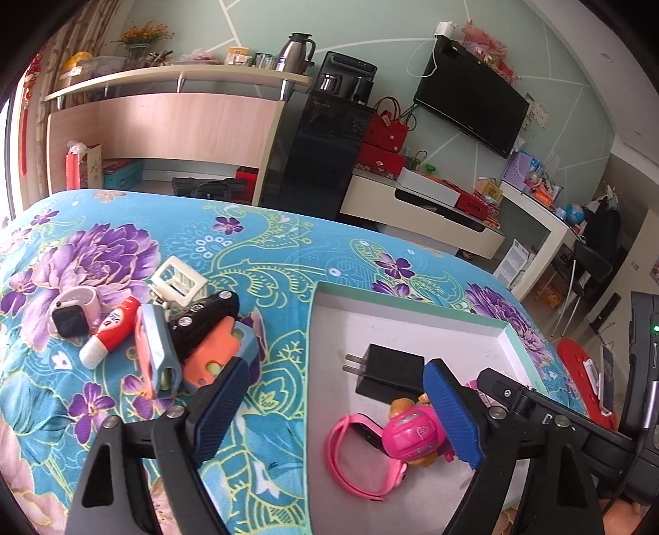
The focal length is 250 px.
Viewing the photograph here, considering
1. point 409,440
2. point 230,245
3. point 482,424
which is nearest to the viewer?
point 482,424

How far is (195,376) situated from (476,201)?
6.221ft

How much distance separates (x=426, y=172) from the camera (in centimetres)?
157.0

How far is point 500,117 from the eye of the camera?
1.187m

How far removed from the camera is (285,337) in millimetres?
221

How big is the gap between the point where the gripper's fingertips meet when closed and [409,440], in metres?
0.065

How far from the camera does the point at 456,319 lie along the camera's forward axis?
0.294 m

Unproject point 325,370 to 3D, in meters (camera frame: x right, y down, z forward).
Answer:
(-0.007, 0.067, 0.205)

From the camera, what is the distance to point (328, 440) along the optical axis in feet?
0.472

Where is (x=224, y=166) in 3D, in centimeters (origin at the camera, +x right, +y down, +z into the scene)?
(-67.0, -75.5, 130.3)

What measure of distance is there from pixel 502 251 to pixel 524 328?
187.6 cm

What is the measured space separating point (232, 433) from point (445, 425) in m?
0.135

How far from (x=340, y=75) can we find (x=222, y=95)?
0.603 m

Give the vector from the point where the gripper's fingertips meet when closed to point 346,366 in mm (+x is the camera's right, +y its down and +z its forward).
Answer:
(10, 26, 65)

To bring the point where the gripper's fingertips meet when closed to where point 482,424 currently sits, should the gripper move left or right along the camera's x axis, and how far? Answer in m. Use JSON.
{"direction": "right", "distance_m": 0.049}

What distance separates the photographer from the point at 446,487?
0.140 m

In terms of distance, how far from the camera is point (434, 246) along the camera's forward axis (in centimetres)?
163.7

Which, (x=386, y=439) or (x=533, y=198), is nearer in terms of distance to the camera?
(x=386, y=439)

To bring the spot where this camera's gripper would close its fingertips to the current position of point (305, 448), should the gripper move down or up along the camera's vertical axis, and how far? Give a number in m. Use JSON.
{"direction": "down", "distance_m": 0.056}

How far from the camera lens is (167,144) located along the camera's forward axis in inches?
39.81

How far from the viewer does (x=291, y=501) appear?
0.379 ft

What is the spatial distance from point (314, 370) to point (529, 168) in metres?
2.183

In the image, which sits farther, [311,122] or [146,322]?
[311,122]

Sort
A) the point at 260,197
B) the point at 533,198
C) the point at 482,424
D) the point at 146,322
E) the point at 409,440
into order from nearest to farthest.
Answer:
the point at 482,424 < the point at 409,440 < the point at 146,322 < the point at 260,197 < the point at 533,198

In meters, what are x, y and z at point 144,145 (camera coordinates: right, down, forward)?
(-1.091, -0.831, 0.964)

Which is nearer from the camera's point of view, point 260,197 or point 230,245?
point 230,245

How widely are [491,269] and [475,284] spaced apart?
1811 mm
